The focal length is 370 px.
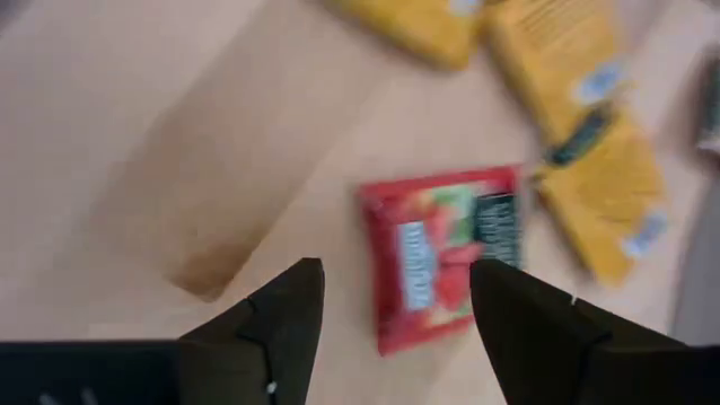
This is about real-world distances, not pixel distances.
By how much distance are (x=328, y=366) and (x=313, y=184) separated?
0.065 m

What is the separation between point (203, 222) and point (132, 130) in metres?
0.033

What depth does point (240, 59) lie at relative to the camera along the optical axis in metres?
0.111

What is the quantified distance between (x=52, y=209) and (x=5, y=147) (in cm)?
1.9

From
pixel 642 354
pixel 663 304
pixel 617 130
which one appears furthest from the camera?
pixel 663 304

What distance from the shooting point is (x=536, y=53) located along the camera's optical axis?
0.462 ft

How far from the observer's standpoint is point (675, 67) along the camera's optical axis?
0.184 meters

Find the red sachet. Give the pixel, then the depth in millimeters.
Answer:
(444,257), 136 millimeters

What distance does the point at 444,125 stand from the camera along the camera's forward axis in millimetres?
139

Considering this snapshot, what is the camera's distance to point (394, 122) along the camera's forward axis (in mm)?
132

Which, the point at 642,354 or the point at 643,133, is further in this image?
the point at 643,133

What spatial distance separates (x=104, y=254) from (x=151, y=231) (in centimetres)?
1.4

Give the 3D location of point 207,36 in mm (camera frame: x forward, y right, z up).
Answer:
(107, -45, 49)

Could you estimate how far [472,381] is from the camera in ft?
0.518

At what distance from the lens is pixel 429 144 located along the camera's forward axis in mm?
138

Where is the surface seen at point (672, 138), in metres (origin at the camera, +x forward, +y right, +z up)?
(0.190, 0.165, 0.034)

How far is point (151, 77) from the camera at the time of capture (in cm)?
10.3

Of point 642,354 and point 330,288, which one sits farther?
point 330,288
